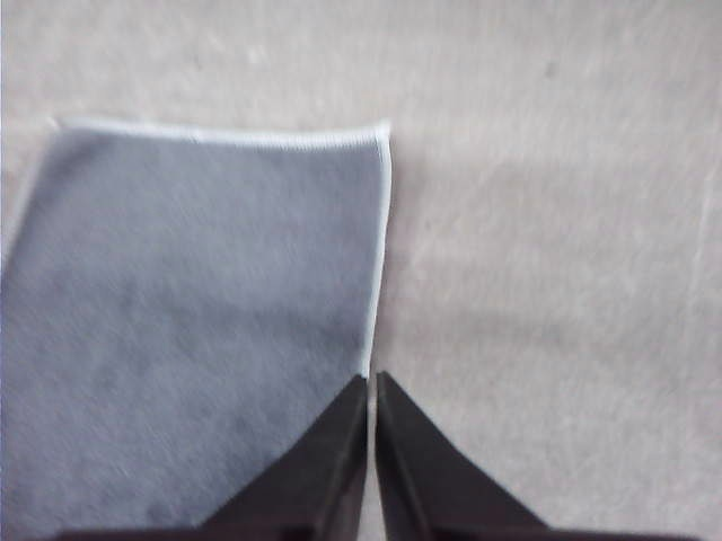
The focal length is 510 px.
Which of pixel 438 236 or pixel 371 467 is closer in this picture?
pixel 371 467

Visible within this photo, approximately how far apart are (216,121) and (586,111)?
0.22 metres

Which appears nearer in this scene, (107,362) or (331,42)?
(107,362)

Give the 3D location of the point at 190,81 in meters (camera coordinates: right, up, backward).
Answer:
(-0.118, 0.122, -0.335)

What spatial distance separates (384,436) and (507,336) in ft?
0.55

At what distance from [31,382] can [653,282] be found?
1.062 feet

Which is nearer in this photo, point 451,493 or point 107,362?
point 451,493

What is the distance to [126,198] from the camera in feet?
1.02

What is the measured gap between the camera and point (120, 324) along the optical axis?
281mm

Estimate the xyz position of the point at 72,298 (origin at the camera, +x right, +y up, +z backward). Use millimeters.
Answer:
(-169, -17, -291)

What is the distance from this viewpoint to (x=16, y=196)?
0.32 m

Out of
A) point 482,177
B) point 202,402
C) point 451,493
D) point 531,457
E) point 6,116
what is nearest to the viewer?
point 451,493

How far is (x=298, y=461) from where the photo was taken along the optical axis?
0.275ft

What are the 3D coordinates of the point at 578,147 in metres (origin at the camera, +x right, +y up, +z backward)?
(0.114, 0.067, -0.282)

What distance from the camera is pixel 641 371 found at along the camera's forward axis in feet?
0.79

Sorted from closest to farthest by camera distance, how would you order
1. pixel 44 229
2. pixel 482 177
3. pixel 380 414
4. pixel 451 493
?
pixel 451 493 < pixel 380 414 < pixel 482 177 < pixel 44 229

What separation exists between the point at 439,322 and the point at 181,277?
0.479 feet

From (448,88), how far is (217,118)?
0.474 feet

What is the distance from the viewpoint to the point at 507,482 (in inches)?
9.14

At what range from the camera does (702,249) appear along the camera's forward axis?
0.25m

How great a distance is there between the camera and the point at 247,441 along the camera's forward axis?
253mm

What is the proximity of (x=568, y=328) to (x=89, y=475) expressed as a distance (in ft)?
0.80

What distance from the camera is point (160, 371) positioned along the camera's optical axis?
26.9 cm
